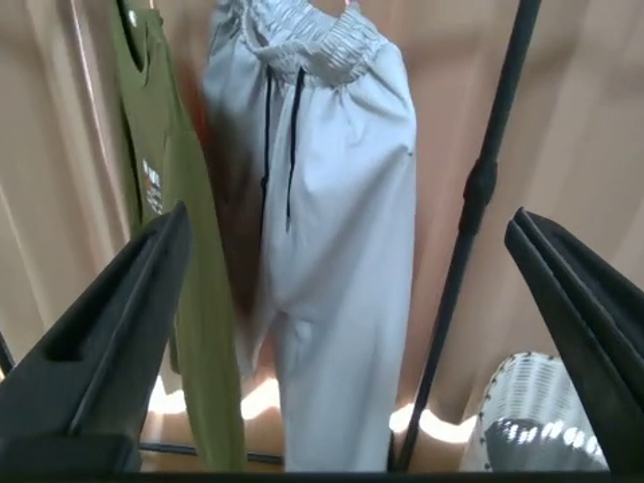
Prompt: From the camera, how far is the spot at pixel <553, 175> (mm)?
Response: The depth is 731 mm.

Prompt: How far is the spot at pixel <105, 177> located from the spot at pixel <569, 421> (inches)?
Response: They're about 38.3 in apart.

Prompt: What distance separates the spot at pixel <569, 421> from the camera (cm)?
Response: 80.9 cm, roughly.

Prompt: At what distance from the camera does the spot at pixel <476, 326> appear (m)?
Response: Estimated at 0.928 m.

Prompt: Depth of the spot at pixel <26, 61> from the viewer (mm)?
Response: It's roughly 670 mm from the lens.

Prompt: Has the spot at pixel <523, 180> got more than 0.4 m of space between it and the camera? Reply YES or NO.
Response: YES

